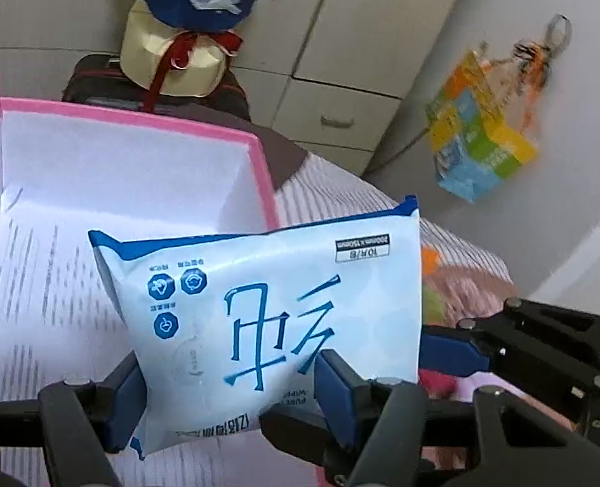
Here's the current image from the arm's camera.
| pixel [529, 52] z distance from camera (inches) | 31.4 |
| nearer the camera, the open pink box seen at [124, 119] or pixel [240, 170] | open pink box seen at [124, 119] |
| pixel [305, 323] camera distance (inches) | 5.6 |
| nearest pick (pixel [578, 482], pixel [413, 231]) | pixel [578, 482] |
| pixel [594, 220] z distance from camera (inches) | 28.3 |
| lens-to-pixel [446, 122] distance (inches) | 37.6 |
